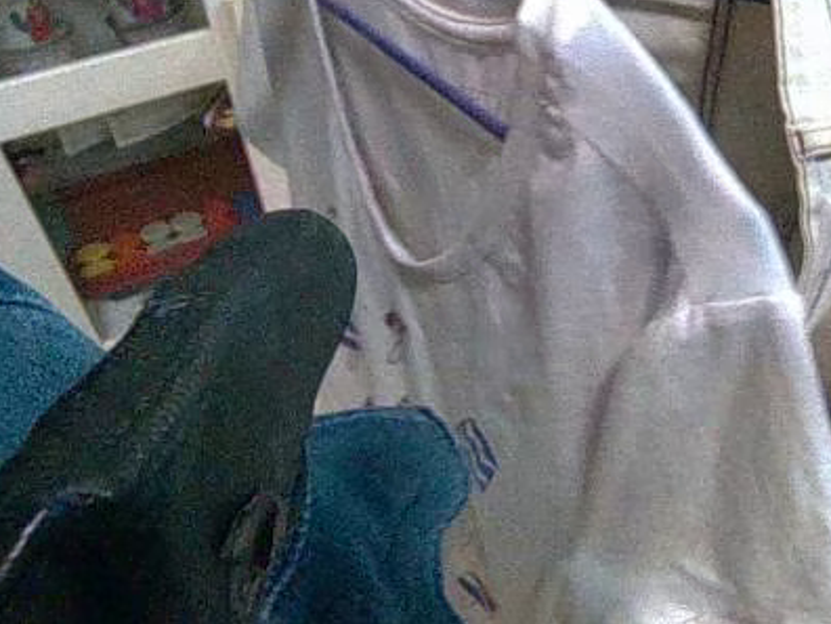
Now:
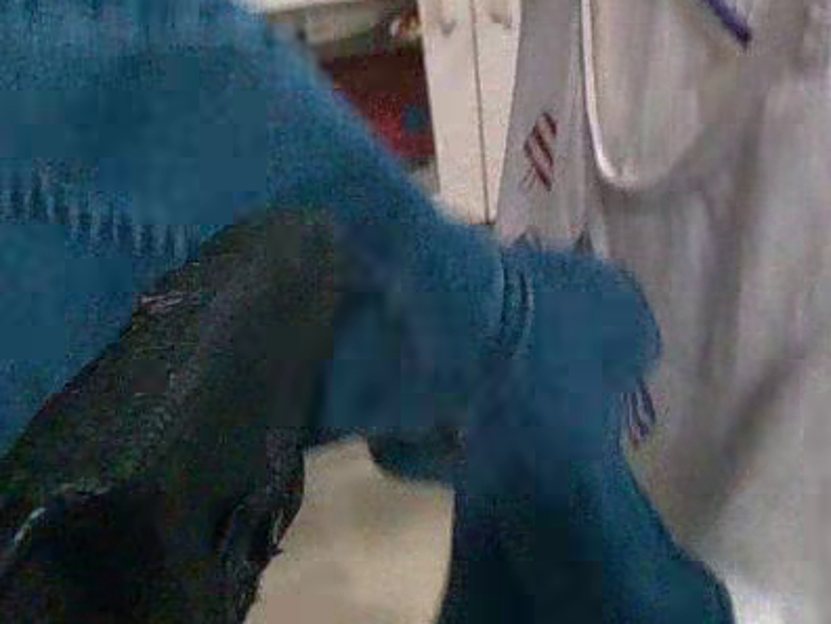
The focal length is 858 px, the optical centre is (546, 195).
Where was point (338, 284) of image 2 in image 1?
on the gripper
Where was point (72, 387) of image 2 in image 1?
on the gripper
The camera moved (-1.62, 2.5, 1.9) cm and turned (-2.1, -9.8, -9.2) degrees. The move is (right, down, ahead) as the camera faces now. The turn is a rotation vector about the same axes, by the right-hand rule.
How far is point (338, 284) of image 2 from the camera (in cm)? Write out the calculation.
In image 1: it moves with the camera, so can't triangulate
Depth by eye ≈ 10.0 cm
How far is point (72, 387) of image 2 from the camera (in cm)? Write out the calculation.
In image 1: it moves with the camera, so can't triangulate
Depth by eye ≈ 6.8 cm
